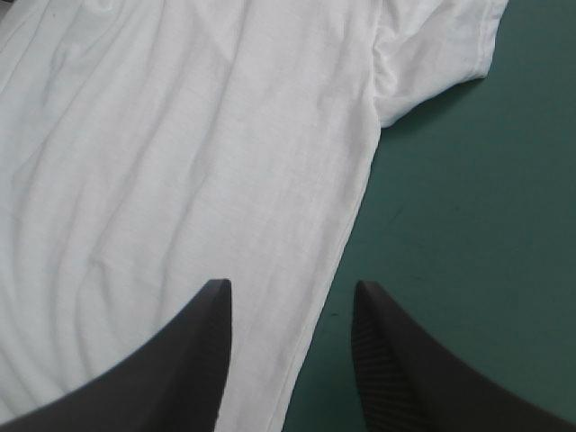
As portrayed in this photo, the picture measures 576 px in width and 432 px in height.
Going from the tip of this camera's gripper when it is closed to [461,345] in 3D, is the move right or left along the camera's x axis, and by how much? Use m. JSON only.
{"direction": "right", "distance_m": 0.101}

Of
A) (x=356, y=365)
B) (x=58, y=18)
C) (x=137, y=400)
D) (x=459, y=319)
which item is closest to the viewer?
(x=137, y=400)

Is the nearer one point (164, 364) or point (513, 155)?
point (164, 364)

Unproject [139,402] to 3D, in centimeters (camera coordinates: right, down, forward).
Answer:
(-2.1, 3.0, 6.5)

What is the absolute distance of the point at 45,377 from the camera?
286 millimetres

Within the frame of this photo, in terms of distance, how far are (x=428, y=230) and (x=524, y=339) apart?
8.2 cm

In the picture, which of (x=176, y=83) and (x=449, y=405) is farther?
(x=176, y=83)

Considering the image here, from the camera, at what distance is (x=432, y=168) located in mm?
308

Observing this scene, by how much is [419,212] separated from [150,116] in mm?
215

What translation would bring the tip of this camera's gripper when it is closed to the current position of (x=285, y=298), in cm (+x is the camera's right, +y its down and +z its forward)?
(-0.2, 3.4, 16.1)

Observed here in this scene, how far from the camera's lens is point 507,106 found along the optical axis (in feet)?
1.05

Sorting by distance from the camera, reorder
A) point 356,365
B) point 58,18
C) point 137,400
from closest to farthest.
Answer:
point 137,400 → point 356,365 → point 58,18

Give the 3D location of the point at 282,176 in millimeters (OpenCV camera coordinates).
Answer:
(-3, -13, 316)

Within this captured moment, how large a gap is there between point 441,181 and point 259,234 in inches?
5.08

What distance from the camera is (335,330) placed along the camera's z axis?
0.901 feet

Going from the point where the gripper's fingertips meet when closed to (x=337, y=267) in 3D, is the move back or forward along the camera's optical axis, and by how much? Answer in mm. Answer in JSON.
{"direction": "forward", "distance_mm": 168}

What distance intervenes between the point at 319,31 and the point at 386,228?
0.17 metres

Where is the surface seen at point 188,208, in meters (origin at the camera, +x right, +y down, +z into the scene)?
(-0.070, 0.009, 0.316)

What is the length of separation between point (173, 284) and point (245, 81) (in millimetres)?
163

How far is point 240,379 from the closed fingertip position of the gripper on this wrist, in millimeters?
169

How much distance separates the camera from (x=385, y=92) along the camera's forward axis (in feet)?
1.08

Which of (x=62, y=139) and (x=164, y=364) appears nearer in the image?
(x=164, y=364)

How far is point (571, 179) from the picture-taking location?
294 mm

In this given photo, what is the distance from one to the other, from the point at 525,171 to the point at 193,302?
0.889 ft

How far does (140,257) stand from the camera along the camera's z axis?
1.001 feet

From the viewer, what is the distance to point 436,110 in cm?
32.6

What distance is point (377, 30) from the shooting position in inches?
14.04
